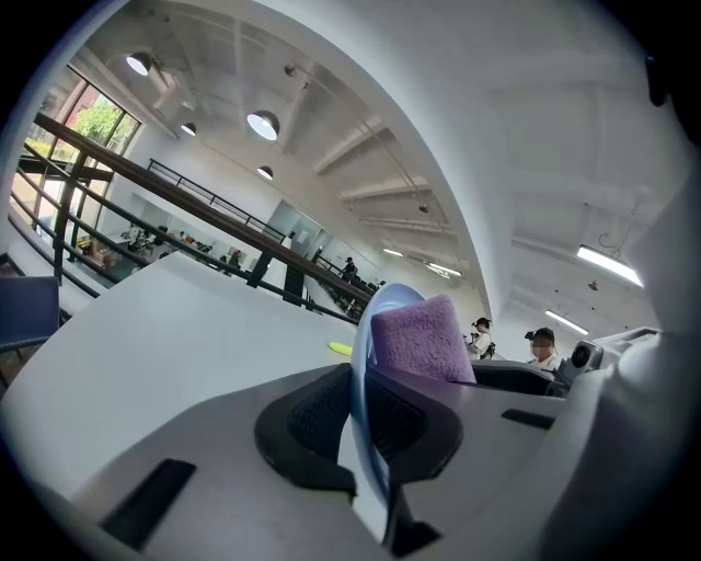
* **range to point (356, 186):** 5.11 m.
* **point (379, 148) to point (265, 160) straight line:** 3.95 m.
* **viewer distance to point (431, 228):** 4.32 m.
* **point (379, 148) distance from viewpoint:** 3.02 m.
